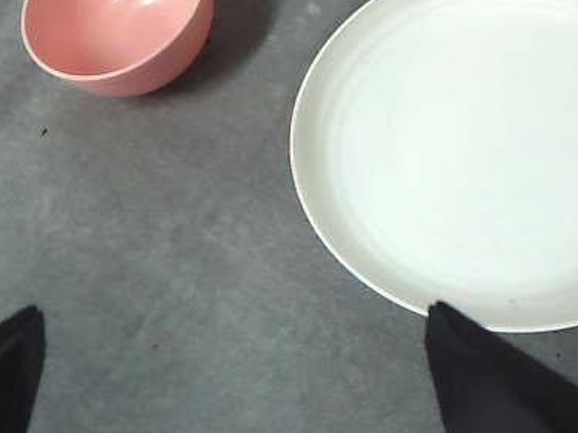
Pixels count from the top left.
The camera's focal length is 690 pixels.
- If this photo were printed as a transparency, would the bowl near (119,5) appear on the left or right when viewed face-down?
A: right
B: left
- A: right
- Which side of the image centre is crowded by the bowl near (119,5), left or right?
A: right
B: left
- B: left
